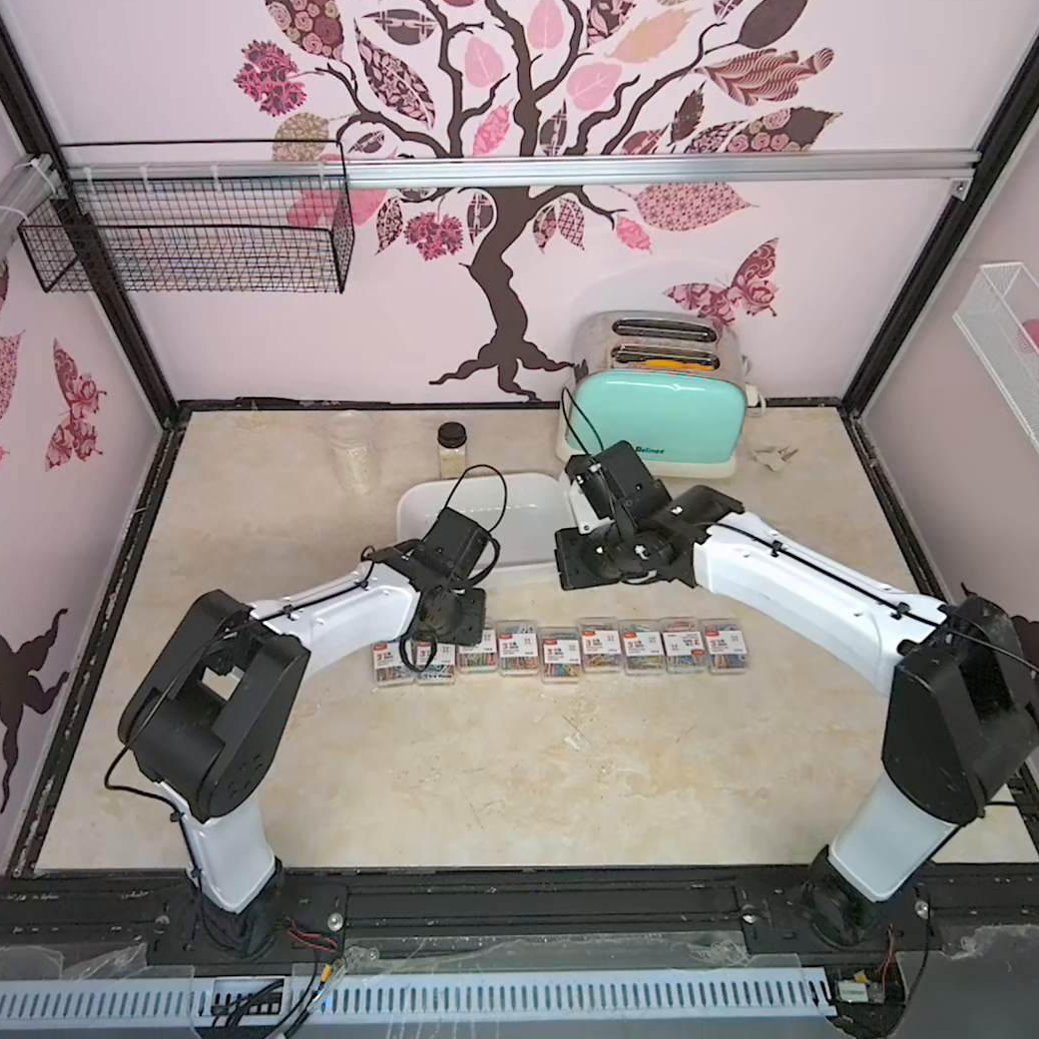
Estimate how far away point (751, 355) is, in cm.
119.6
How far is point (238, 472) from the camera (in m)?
1.162
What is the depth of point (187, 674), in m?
0.495
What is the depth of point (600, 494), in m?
0.703
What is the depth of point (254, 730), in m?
0.478
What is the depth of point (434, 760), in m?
0.866
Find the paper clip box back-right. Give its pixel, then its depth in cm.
(643, 640), 93.5 cm
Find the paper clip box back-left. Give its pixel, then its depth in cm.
(480, 657), 93.0 cm
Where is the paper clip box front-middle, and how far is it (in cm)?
(441, 668), 91.8 cm
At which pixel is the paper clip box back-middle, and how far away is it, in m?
(685, 643), 0.932 m
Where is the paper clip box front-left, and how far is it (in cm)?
(517, 641), 93.3 cm
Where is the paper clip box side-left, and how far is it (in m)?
(561, 651), 0.921 m
